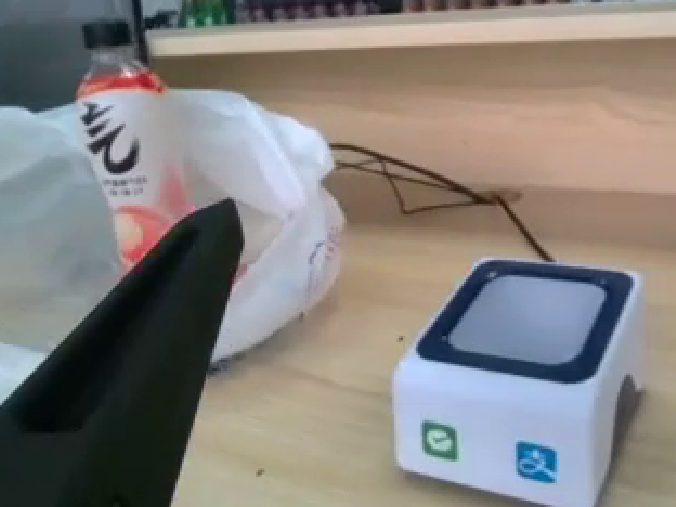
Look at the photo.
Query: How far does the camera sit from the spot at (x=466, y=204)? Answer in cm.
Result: 69.1 centimeters
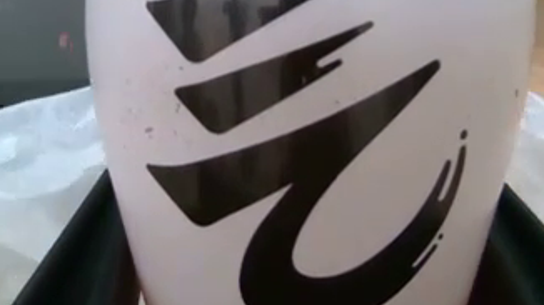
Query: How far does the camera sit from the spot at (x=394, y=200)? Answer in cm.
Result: 7.2 centimeters
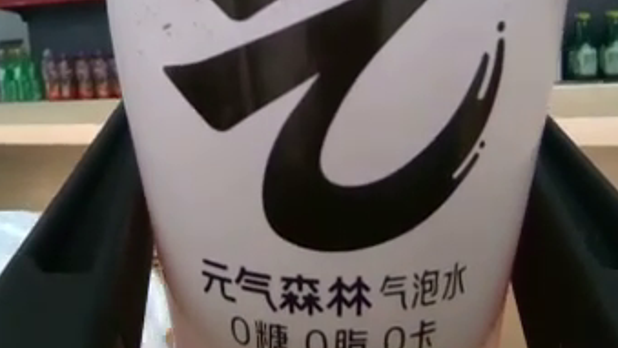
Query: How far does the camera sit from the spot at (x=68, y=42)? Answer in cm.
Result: 225.6 centimeters
